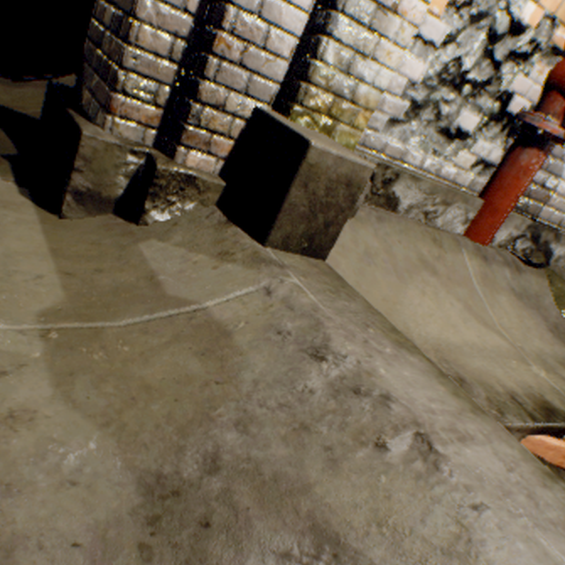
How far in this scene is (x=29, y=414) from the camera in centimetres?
130

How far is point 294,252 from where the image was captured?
236 centimetres

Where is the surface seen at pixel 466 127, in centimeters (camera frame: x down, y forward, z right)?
(-84, 329, 101)

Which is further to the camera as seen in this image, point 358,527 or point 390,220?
point 390,220

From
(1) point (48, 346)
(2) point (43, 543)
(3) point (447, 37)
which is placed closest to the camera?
(2) point (43, 543)

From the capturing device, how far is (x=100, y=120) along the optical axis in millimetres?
2411

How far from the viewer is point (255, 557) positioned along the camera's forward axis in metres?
1.12

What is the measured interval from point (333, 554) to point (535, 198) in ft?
11.1

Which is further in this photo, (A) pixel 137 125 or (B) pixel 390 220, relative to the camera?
(B) pixel 390 220

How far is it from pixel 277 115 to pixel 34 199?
1.16 metres

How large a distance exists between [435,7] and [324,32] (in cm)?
72

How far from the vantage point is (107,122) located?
7.72ft

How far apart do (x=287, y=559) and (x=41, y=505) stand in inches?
21.8

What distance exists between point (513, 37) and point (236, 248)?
199 cm

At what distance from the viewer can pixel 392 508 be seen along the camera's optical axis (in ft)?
4.11

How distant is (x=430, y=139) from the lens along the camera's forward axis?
3211 mm

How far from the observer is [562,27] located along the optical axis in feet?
10.7

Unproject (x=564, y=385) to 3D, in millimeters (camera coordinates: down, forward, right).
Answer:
(557, 2926, 1450)

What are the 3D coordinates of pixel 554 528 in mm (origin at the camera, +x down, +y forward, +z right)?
(593, 1294, 642)

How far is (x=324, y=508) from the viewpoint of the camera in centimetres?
125

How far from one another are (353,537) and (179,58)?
202 centimetres

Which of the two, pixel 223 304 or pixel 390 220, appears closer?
pixel 223 304

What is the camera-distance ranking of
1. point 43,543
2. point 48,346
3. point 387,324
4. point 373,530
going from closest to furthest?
point 43,543 → point 373,530 → point 48,346 → point 387,324
